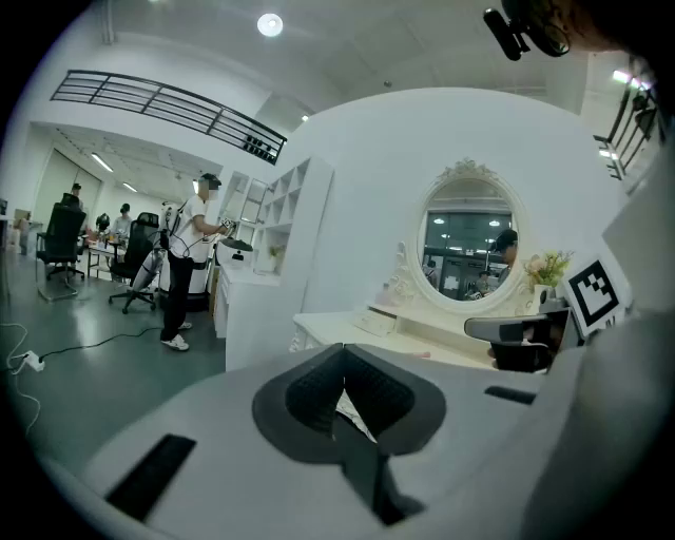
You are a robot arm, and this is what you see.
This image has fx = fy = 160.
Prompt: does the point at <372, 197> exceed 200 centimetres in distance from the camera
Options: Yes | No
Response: No

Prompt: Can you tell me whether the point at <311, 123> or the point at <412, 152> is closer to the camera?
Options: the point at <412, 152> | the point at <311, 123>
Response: the point at <412, 152>

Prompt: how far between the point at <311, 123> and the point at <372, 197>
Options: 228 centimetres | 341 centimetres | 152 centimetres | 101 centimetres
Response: 228 centimetres

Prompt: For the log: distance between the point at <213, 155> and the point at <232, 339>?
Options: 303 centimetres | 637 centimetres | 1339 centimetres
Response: 303 centimetres

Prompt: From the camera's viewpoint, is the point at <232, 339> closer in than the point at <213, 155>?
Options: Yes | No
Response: Yes

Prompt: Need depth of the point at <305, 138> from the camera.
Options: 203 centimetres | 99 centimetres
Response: 203 centimetres

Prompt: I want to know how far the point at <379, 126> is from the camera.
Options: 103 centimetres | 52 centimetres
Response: 103 centimetres

